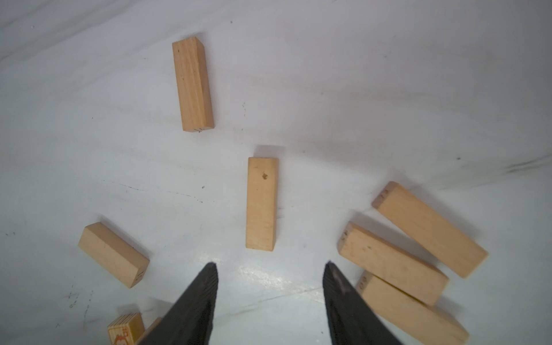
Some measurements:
Q: Relative to the gripper in the camera image, which side does the wood block located at 411,214 occupy, right or left?
A: Right.
Q: To make the wood block located at 411,214's bounding box enclose the plain block located at 261,167 as well, do you extend it on the left or right side?
A: Left.
